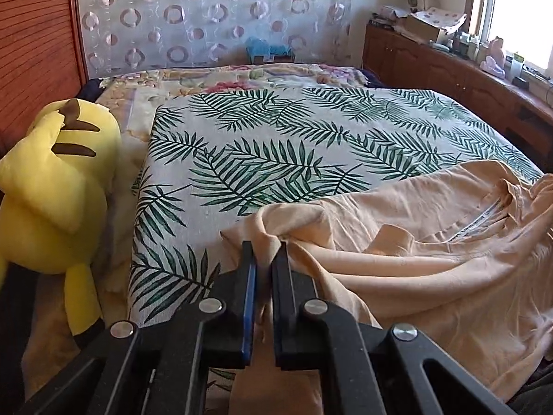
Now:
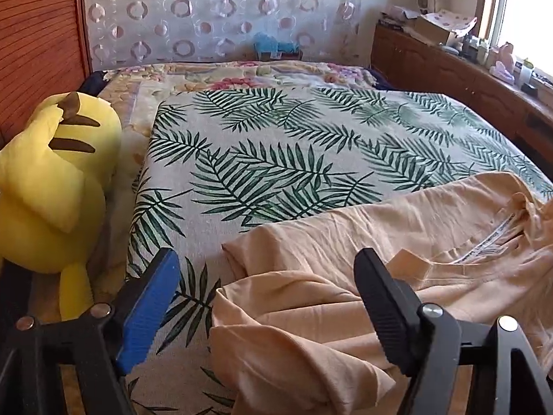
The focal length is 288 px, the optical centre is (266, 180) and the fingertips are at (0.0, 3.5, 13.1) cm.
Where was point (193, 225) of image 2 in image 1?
[193, 216]
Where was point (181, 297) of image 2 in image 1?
[183, 281]
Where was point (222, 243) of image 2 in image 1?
[220, 230]
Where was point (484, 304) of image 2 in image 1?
[474, 276]
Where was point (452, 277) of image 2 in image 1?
[438, 254]
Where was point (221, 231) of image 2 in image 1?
[219, 221]
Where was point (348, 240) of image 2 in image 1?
[337, 224]
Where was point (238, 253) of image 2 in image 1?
[235, 238]
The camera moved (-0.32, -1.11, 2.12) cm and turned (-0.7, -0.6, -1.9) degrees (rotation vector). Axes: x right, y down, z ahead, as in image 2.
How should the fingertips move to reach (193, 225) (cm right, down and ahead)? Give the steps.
Same point in image 1: (193, 216)
Lens distortion: small
With the camera's turn undone = (193, 216) rotated by (0.7, 0.6, 1.9) degrees = (195, 210)
Parallax in y = 210 - 225 = -15 px
Pixels from centre = 210 - 180 = 30 px
Depth = (focal length × move down - pixels from centre × move ahead) / parallax = (288 × (-1.11) - 30 × 2.12) / (-15) = (-319.68 - 63.6) / (-15) = -383.28 / (-15) = 25.6 cm
Right of the camera ≈ -6.7 cm
Down from the camera ≈ 4.1 cm
From the fingertips = (right, down, depth) - fingertips = (-6.7, 4.1, 25.6) - (0.0, 3.5, 13.1) = (-6.7, 0.6, 12.5) cm
Between the fingers? no
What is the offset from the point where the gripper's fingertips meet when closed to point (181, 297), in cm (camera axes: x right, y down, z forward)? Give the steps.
Same point in image 1: (183, 281)
Lens distortion: too large to triangulate
Depth ≈ 19.4 cm
Right of the camera ≈ -6.3 cm
Down from the camera ≈ 8.6 cm
From the fingertips = (right, down, depth) - fingertips = (-6.3, 8.6, 19.4) - (0.0, 3.5, 13.1) = (-6.3, 5.1, 6.3) cm
Between the fingers? no
